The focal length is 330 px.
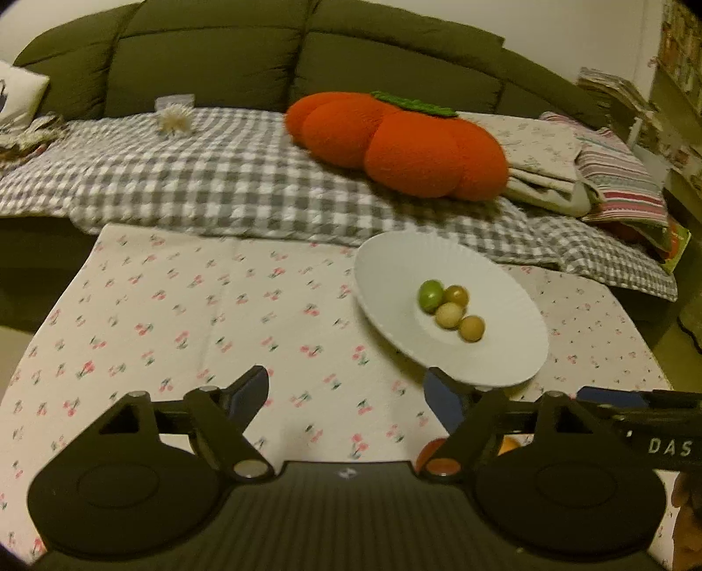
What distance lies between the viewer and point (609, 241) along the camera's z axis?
54.2 centimetres

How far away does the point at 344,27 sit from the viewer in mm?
675

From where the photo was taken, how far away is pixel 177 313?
270mm

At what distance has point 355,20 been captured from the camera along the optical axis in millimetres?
668

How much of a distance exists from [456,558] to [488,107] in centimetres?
100.9

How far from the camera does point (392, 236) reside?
0.351 metres

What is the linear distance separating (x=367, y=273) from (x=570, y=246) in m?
0.444

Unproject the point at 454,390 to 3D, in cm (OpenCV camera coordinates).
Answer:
(3.9, 3.4, 10.9)

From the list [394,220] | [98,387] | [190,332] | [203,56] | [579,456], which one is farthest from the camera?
[203,56]

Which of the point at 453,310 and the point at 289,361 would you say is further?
the point at 453,310

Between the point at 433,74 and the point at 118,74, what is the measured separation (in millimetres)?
914

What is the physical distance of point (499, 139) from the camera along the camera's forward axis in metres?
0.618

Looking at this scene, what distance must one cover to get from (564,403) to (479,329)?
9.14 inches

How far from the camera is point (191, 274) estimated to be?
1.028ft

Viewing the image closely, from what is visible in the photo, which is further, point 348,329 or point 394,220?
point 394,220

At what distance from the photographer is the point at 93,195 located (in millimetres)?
320

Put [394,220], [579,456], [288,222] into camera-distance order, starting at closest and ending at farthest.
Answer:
[579,456], [288,222], [394,220]

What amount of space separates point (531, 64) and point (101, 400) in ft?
4.248

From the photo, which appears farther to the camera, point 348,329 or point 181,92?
point 181,92

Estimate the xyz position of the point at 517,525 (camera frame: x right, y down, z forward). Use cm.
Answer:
(2.9, 3.9, 3.9)

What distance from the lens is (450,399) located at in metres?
0.109

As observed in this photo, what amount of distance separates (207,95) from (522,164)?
777mm

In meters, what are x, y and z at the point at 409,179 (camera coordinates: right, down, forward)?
(0.076, -0.142, 0.378)
